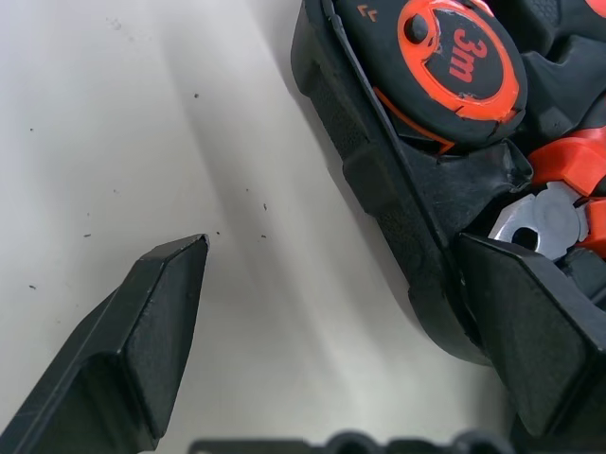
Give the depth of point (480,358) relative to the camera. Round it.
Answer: roughly 10cm
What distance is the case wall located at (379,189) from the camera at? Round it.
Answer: roughly 10cm
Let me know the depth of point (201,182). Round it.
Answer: roughly 11cm
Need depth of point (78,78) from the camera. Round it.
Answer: roughly 10cm
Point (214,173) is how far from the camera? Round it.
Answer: roughly 11cm
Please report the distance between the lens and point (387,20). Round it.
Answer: roughly 10cm
